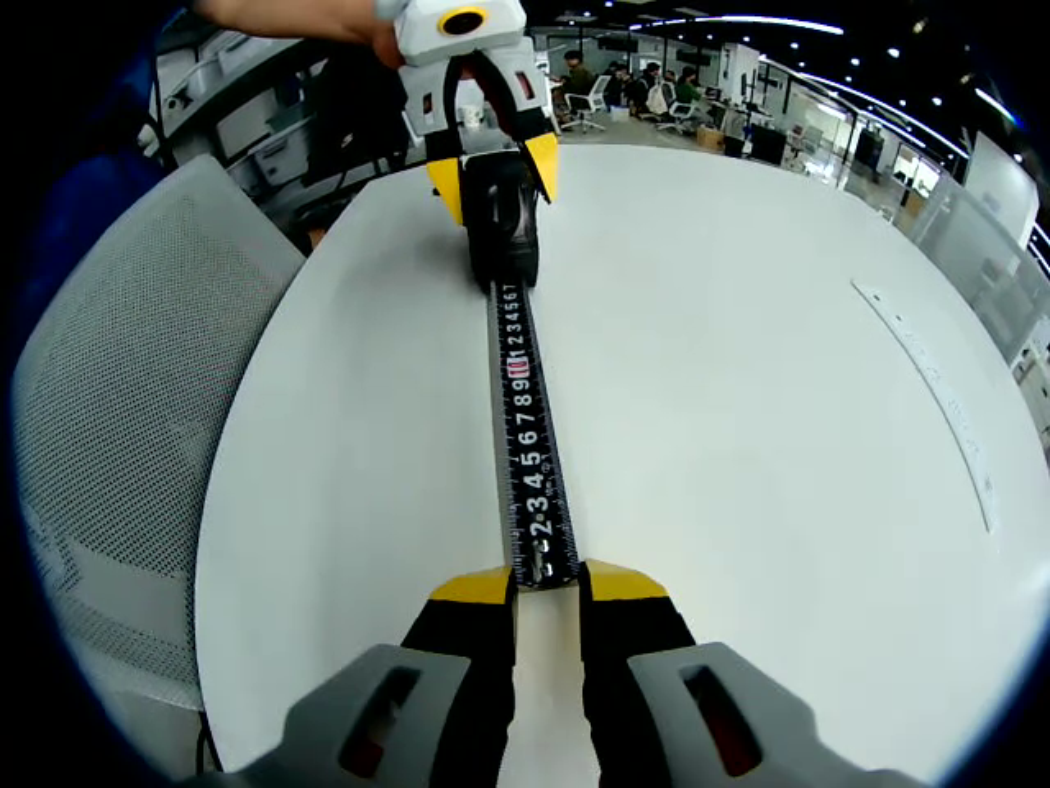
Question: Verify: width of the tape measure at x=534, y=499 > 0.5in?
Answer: Yes.

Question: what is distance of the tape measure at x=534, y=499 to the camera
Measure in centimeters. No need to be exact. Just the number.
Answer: 13

